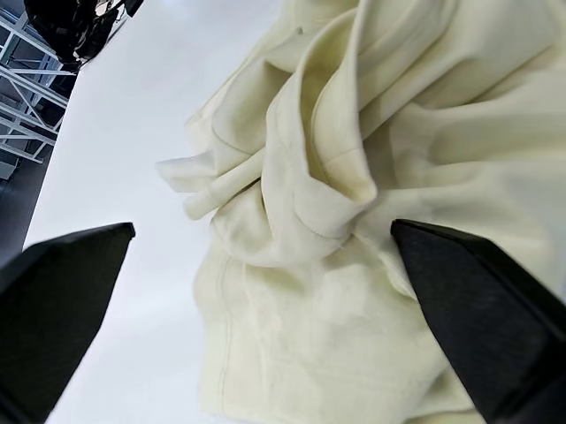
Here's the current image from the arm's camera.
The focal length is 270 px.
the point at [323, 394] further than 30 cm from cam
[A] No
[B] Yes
[A]

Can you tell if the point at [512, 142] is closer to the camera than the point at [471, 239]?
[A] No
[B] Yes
[A]

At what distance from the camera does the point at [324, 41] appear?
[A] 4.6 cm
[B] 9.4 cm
[B]

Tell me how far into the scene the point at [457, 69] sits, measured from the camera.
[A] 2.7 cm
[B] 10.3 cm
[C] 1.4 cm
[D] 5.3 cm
[B]

